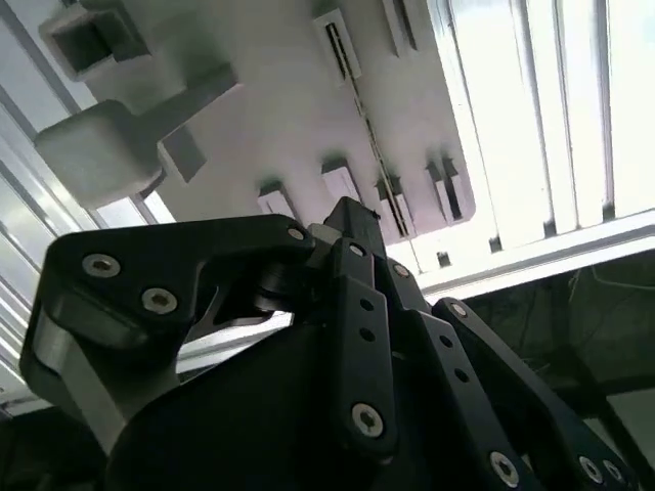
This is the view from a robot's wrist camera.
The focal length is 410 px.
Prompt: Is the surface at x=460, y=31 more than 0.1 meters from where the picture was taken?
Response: Yes.

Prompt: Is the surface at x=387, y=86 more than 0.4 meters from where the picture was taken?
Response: No.

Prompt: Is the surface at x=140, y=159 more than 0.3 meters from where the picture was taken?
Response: No.

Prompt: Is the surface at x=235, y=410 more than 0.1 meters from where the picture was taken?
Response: No.

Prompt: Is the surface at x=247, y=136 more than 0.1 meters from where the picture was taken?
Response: Yes.

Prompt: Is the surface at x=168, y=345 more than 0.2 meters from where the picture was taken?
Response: No.

